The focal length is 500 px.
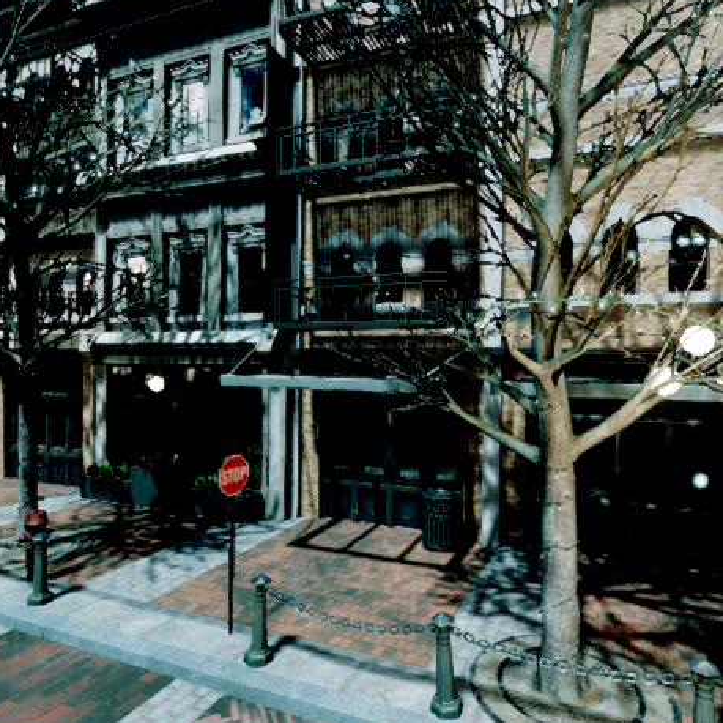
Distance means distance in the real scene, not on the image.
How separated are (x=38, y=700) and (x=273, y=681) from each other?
2.20 metres

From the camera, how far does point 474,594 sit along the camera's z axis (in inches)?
263

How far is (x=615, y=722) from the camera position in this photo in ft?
13.7

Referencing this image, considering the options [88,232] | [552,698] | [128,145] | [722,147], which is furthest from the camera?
[88,232]

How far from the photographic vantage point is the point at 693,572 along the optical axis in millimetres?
7305

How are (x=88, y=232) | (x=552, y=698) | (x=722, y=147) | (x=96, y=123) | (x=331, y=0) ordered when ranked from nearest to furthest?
(x=552, y=698) → (x=722, y=147) → (x=96, y=123) → (x=331, y=0) → (x=88, y=232)

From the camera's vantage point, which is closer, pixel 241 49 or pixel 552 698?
pixel 552 698

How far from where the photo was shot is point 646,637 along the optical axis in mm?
5564

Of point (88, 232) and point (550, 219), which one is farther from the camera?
point (88, 232)

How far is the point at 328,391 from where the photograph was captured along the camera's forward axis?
10.3 m

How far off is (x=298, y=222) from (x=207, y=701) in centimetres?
803

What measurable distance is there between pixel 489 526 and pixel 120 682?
5.67 metres

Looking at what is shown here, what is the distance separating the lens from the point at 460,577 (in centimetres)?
729

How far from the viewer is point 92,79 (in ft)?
41.2

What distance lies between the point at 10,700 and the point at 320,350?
6.49m

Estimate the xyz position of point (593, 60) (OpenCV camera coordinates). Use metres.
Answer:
(3.82, -4.93, 8.03)

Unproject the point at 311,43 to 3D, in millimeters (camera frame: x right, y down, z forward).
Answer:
(-898, -5927, 9512)

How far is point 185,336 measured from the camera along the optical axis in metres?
11.0

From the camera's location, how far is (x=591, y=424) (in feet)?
26.7

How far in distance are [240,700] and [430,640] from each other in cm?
208

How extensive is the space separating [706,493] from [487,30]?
287 inches

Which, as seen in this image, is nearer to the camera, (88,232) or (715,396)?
(715,396)

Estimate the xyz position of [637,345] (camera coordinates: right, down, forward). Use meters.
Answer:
(4.39, -0.25, 7.70)
